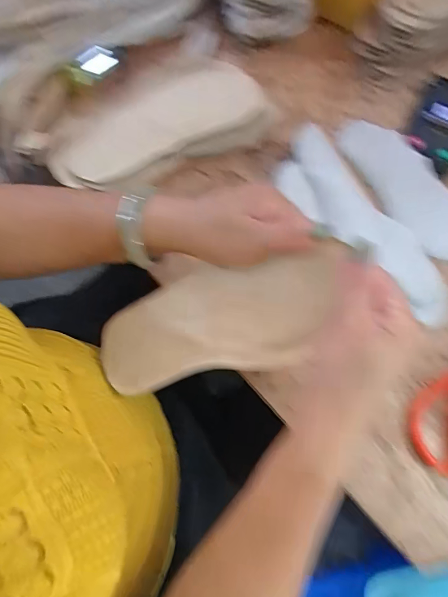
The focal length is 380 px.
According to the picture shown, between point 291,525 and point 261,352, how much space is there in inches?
4.79

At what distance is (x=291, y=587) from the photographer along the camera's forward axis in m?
0.23

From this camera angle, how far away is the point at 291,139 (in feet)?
1.60

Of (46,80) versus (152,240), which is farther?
(46,80)

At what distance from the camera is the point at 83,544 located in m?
0.20

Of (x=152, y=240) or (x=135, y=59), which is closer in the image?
(x=152, y=240)

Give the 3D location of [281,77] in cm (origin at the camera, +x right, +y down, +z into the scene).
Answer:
(7.9, -30.2, 53.3)

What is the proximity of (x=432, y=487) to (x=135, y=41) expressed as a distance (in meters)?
0.64

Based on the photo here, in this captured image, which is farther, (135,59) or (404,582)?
(135,59)

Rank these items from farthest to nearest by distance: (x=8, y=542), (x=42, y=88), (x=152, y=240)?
(x=42, y=88)
(x=152, y=240)
(x=8, y=542)

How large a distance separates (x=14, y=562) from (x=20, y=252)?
0.27 m

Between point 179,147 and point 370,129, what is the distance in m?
0.25

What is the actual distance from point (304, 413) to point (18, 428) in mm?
184

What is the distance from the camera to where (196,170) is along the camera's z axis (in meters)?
0.47

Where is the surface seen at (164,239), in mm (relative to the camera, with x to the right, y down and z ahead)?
(-50, -49, 319)

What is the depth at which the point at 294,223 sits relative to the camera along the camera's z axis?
0.27 m

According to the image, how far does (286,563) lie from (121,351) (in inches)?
8.28

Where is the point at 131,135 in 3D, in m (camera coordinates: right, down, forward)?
(-0.108, -0.191, 0.453)

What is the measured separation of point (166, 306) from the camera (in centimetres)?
33.1

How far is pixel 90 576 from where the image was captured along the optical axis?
0.20 meters

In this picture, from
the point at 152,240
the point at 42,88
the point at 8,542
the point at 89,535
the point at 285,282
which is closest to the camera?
the point at 8,542

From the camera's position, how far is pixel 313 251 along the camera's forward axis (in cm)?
26.9

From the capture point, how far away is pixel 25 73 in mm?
480
